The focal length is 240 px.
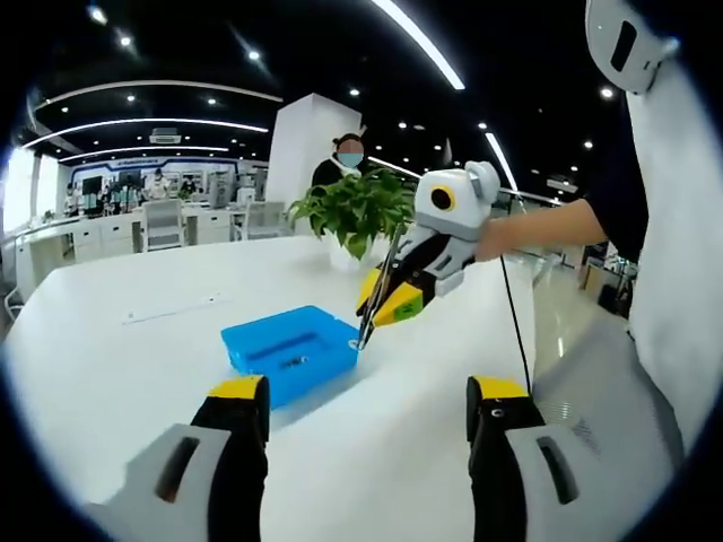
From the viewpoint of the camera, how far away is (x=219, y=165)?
4.70 meters

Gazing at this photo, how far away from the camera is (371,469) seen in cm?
16.9

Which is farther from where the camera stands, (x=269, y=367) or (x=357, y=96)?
(x=357, y=96)

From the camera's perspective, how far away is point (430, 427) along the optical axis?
22.7 centimetres

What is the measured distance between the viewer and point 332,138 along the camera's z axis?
10.570 ft

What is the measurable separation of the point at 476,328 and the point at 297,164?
3307 millimetres

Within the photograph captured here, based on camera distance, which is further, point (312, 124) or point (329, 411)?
point (312, 124)

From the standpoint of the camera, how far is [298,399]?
9.80 inches

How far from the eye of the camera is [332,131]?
3.17 metres

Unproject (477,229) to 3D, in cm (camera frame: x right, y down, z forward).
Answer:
(10.9, -4.1, 21.5)

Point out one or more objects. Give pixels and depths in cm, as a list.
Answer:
- container (287,351): 33.2 cm

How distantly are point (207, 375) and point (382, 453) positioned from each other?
0.776ft

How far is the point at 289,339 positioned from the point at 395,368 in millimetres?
172

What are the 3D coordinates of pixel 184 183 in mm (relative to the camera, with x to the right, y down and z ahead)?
(-4330, -2098, 4177)

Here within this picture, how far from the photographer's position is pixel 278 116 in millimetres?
3253

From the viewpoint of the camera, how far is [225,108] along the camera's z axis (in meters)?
3.14

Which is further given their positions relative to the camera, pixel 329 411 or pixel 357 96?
pixel 357 96

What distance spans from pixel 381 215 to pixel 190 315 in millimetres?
551
